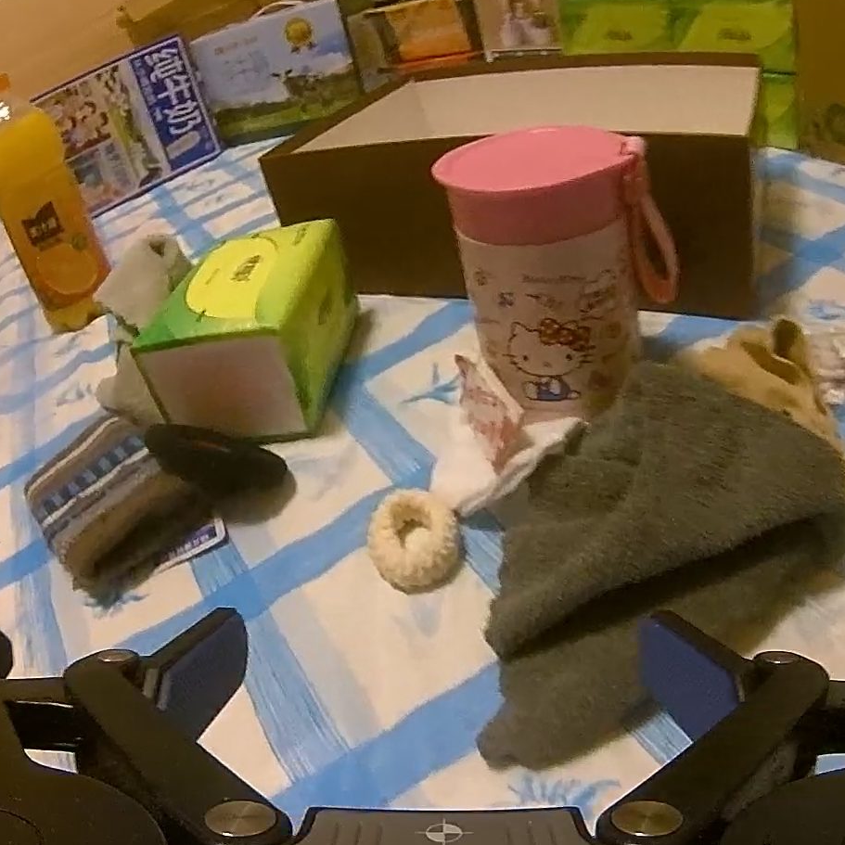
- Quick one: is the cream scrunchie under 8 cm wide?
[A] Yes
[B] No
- [A]
